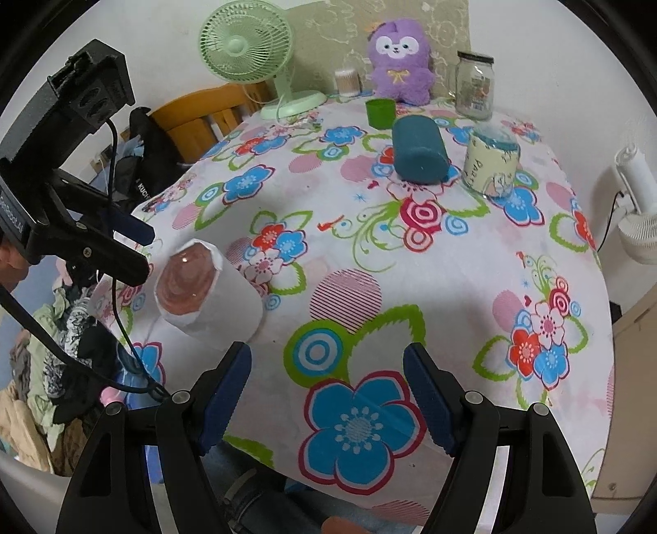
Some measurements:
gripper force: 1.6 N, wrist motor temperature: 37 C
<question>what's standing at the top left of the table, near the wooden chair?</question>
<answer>a green desk fan</answer>
<question>how much further back is the point at column 491, row 164 compared to the spot at pixel column 339, row 412</question>
<answer>~43 mm</answer>
<question>Estimate the depth separation of the green cup at column 381, row 112 relative to the teal cup at column 419, row 152.</question>
<answer>~107 mm</answer>
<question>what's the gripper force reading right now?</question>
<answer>the gripper force is 1.6 N.</answer>
<question>From the camera, how far is the spot at pixel column 225, row 336?</question>
<answer>~179 mm</answer>
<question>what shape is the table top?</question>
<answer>oval</answer>
<question>How far is the spot at pixel column 162, row 338 from me, looking through this camera?</question>
<answer>~223 mm</answer>
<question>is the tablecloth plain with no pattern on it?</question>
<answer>no, it's covered in colourful flowers.</answer>
